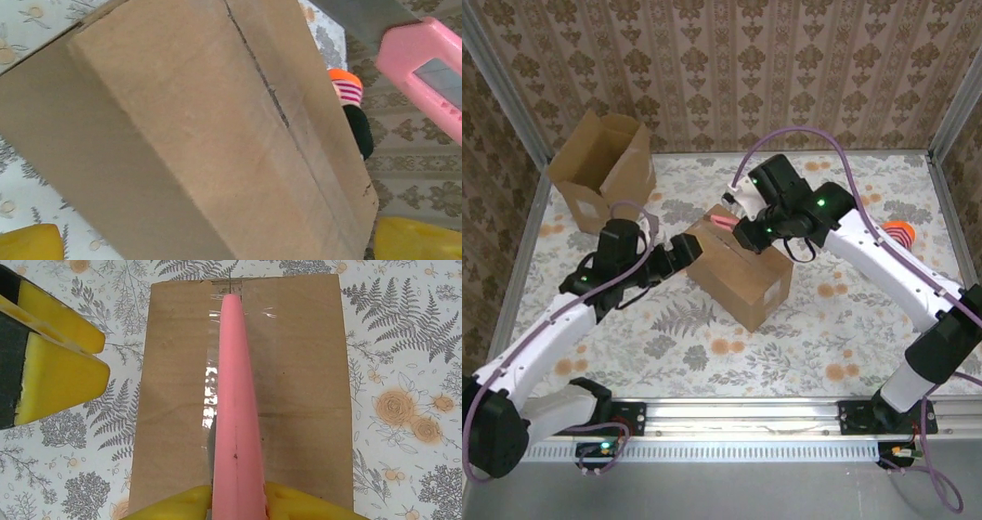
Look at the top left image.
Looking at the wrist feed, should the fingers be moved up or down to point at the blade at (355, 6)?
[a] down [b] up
b
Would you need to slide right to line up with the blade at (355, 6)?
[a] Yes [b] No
a
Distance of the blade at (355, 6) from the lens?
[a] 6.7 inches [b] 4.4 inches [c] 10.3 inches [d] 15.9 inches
b
